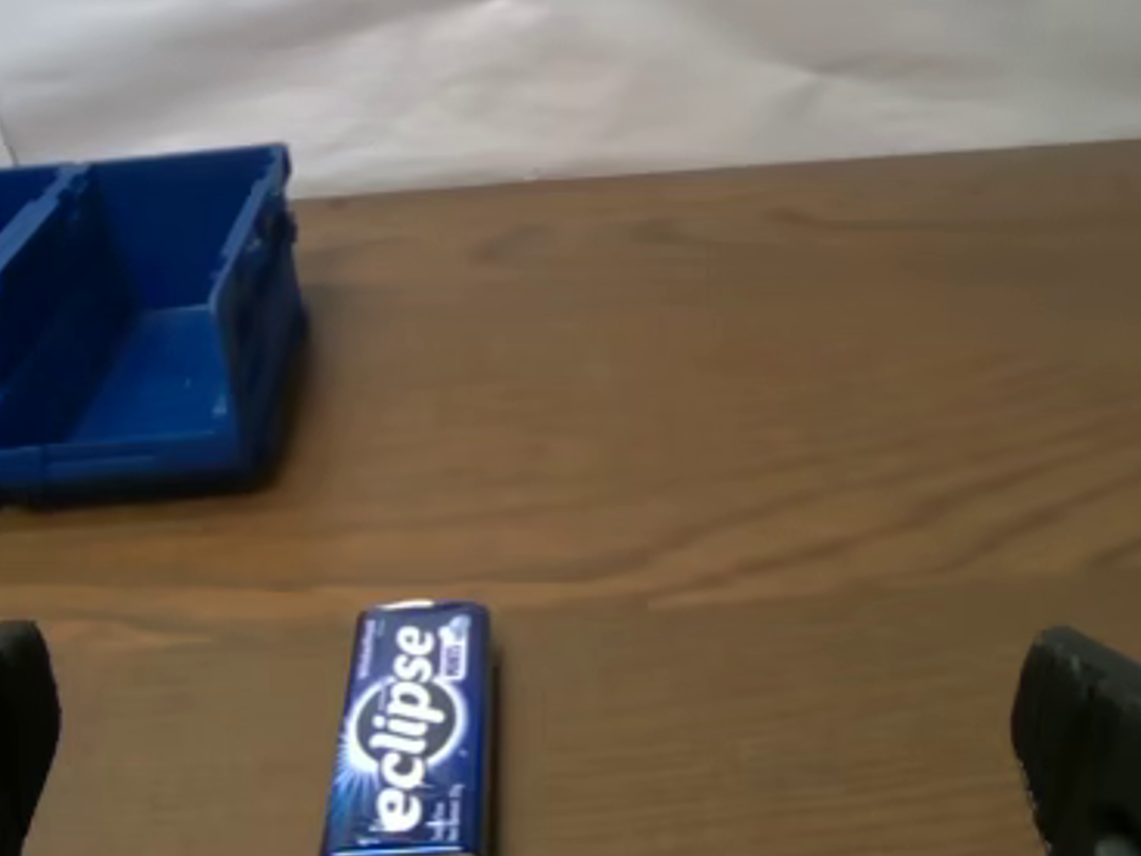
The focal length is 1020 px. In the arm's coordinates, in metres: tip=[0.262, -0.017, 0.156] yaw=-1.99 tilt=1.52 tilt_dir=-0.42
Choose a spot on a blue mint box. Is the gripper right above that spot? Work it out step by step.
Blue mint box: at (413, 739)
Going straight down, the gripper lands: below the image
Error right in the image ≈ -0.045 m
Error up in the image ≈ 0.095 m
Image right, in the arm's axes = (cos(yaw), sin(yaw)) = (cos(-1.99), sin(-1.99)) = (-0.407, -0.913)
Image up, in the arm's axes = (-sin(yaw), cos(yaw)) = (0.913, -0.407)
Move = error right * image right + error up * image up = -0.045 * (-0.407, -0.913) + 0.095 * (0.913, -0.407) = (0.105, 0.002) m
New position = tip + move = (0.262, -0.017) + (0.105, 0.002) = (0.367, -0.015) m
Distance to move = sqrt(0.105^2 + 0.002^2) = 0.105 m
Lined up (within 0.02 m)? 0.105 >= 0.02, so no
